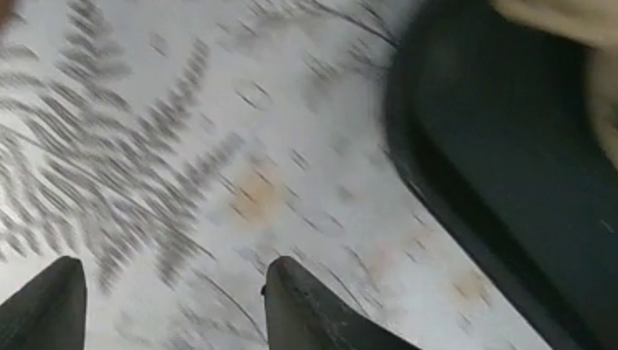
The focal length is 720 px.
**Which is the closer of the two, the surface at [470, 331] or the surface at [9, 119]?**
the surface at [9, 119]

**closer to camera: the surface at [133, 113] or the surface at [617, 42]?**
the surface at [617, 42]

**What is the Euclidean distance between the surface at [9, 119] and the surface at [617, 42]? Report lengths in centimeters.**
~14.4 cm

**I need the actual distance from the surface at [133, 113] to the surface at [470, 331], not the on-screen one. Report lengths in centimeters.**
~13.1 cm

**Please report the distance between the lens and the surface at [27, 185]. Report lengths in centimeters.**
~18.9 cm

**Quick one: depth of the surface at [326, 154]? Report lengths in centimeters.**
~21.2 cm

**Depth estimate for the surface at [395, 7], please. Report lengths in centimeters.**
~20.5 cm

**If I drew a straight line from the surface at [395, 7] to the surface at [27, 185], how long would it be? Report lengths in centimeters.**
~11.4 cm

